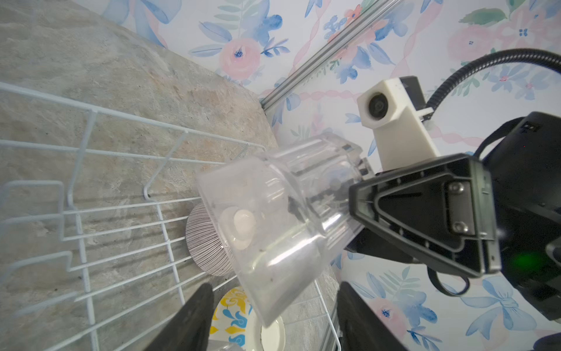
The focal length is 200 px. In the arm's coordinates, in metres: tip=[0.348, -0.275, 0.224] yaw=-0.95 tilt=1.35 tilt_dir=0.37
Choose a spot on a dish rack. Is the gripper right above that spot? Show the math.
Dish rack: at (84, 310)
Spot straight below the gripper: (274, 293)
Gap right in the picture ~ -0.033 m
Gap up in the picture ~ 0.020 m, after correcting for the viewing angle (in raw pixels, the point is below the landing spot)
Picture right, in the arm's axes = (cos(yaw), sin(yaw)) = (cos(-0.95), sin(-0.95)) = (0.582, -0.813)
Picture up, in the arm's axes = (-sin(yaw), cos(yaw)) = (0.813, 0.582)
Move = gap right * picture right + gap up * picture up = -0.033 * (0.582, -0.813) + 0.020 * (0.813, 0.582) = (-0.003, 0.038) m
Goal = tip + move = (0.348, -0.275) + (-0.003, 0.038) = (0.345, -0.237) m
Length of the move = sqrt((-0.003)**2 + 0.038**2) = 0.038 m
Lined up (within 0.02 m)? 0.038 >= 0.02, so no
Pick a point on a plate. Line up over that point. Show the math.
Plate: at (236, 327)
Spot straight below the gripper: (274, 293)
Gap right in the picture ~ 0.109 m, after correcting for the viewing angle (in raw pixels, the point is left of the landing spot)
Gap up in the picture ~ 0.018 m, after correcting for the viewing angle (in raw pixels, the point is below the landing spot)
Picture right, in the arm's axes = (cos(yaw), sin(yaw)) = (cos(-0.95), sin(-0.95)) = (0.582, -0.813)
Picture up, in the arm's axes = (-sin(yaw), cos(yaw)) = (0.813, 0.582)
Move = gap right * picture right + gap up * picture up = 0.109 * (0.582, -0.813) + 0.018 * (0.813, 0.582) = (0.078, -0.078) m
Goal = tip + move = (0.348, -0.275) + (0.078, -0.078) = (0.426, -0.353) m
Length of the move = sqrt(0.078**2 + (-0.078)**2) = 0.110 m
Lined up before moving (within 0.02 m)? 0.110 >= 0.02, so no
